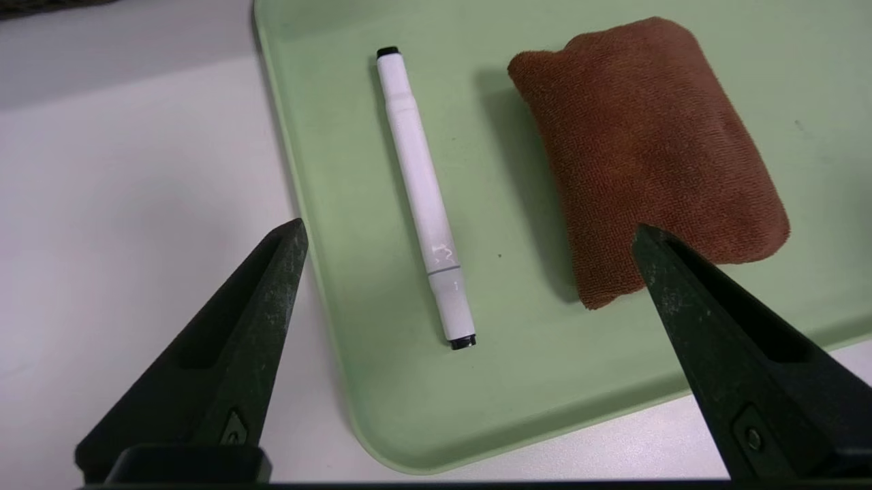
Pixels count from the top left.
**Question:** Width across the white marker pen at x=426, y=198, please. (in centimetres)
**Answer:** Roughly 1.6 cm.

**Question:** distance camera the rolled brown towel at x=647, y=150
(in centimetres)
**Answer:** The camera is 17.9 cm from the rolled brown towel at x=647, y=150.

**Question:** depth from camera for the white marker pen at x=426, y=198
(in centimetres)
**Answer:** Its depth is about 20.6 cm.

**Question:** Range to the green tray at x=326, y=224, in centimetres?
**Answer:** Roughly 21.5 cm from the viewpoint.

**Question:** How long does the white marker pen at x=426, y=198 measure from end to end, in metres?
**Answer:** around 0.150 m

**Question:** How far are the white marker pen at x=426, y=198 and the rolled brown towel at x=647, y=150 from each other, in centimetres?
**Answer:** Roughly 9.7 cm.

